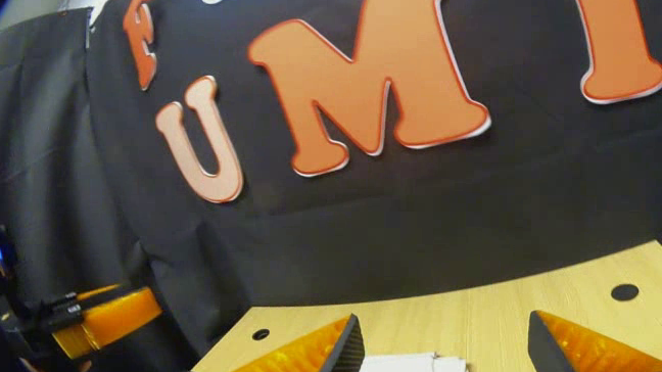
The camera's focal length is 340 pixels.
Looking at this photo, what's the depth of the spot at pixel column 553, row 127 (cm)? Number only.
40.5

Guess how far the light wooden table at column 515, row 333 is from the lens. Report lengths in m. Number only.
0.441

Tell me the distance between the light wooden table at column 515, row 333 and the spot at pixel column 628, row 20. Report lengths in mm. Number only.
623

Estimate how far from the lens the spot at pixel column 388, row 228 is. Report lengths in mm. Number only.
604

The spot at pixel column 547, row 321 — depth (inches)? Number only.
4.1

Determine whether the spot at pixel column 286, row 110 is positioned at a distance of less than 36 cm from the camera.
No.

